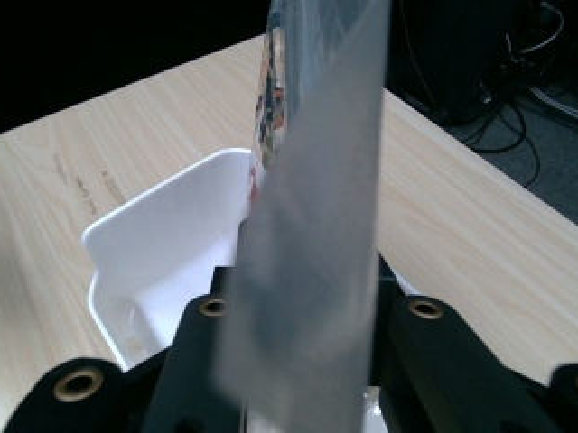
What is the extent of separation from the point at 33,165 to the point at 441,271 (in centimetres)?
38.6

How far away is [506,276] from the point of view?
0.319 metres

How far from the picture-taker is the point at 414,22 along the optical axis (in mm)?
1284

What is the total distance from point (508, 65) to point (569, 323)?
1.288 meters

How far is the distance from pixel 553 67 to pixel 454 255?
151.6cm

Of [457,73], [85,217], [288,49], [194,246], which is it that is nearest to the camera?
[288,49]

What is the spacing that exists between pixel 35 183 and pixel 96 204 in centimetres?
7.1

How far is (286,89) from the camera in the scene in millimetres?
123

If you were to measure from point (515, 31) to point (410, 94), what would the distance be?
345 mm

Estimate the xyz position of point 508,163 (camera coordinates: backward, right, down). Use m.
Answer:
(-1.332, 0.710, -0.174)

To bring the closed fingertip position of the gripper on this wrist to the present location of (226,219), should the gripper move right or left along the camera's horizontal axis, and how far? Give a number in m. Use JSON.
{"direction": "left", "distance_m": 0.048}

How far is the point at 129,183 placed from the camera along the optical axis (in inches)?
14.12

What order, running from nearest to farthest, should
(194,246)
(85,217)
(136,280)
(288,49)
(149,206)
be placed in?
(288,49), (149,206), (136,280), (194,246), (85,217)

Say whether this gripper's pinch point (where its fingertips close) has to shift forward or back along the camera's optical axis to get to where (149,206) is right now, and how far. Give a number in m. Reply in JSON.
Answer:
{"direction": "forward", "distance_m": 0.126}

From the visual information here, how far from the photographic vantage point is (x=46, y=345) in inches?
10.59

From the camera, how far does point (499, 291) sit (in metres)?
0.312

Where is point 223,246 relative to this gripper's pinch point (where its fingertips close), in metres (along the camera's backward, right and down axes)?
(-0.200, -0.053, 0.017)

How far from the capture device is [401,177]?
37.6cm

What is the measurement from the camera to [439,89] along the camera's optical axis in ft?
4.360

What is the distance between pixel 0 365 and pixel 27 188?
166 mm

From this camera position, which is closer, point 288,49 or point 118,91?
point 288,49

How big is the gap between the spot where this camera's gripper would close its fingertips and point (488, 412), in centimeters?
7.0

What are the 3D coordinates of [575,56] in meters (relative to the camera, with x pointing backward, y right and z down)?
(-1.479, 1.017, -0.571)

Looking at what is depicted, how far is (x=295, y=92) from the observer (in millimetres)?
119

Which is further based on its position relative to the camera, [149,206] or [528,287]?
[528,287]

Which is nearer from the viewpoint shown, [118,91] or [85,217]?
[85,217]

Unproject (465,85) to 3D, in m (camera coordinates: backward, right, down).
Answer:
(-1.262, 0.544, -0.408)
